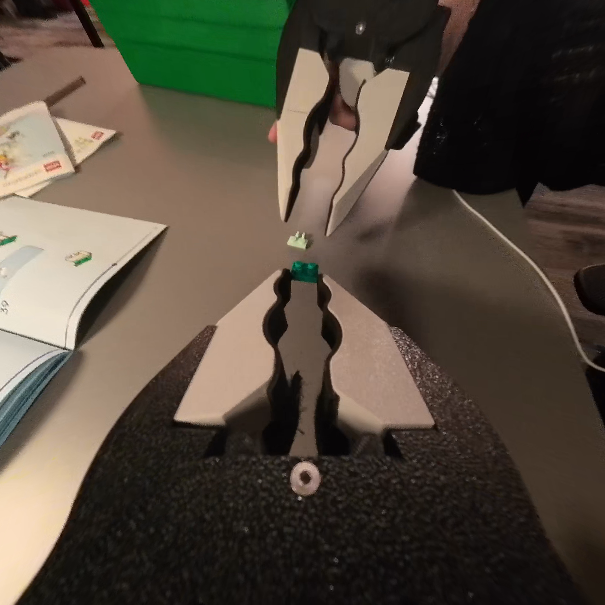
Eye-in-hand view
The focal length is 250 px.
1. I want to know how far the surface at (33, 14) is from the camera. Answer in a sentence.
The camera sees the surface at (33, 14) at a depth of 3.325 m.
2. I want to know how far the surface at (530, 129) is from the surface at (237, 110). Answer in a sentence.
The segment joining the surface at (530, 129) and the surface at (237, 110) has a length of 0.323 m.
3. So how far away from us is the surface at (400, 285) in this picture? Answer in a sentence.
Along the camera's viewing axis, the surface at (400, 285) is 0.191 m out.
